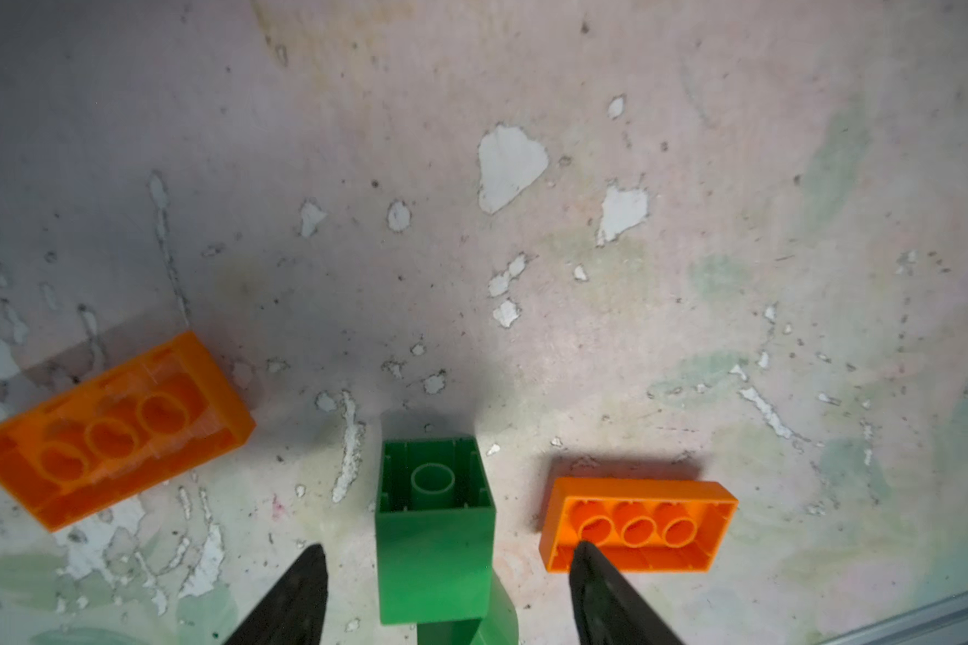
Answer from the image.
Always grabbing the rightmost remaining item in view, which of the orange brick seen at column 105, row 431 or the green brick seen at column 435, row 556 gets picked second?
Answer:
the orange brick
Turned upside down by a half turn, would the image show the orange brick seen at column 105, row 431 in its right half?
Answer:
yes
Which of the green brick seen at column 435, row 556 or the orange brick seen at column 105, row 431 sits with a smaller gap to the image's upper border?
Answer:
the orange brick
